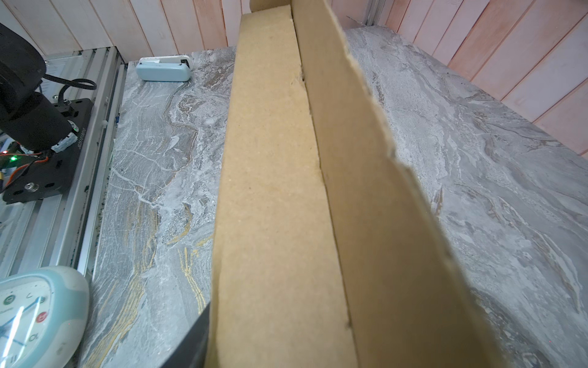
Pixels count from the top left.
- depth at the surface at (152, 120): 36.2 centimeters
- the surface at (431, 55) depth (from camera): 50.7 centimeters
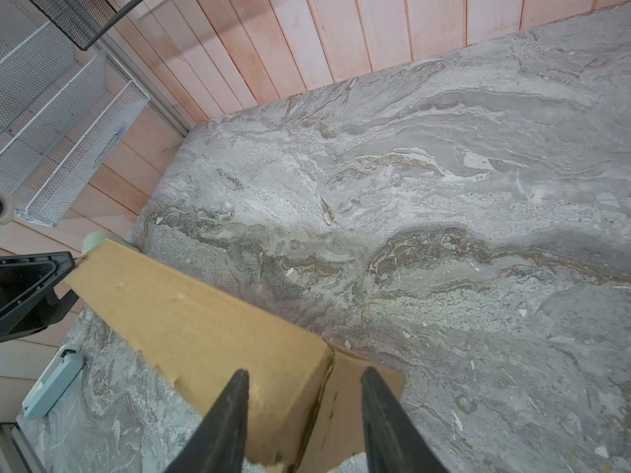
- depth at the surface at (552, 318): 22.1 centimeters
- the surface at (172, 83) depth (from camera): 65.2 centimeters
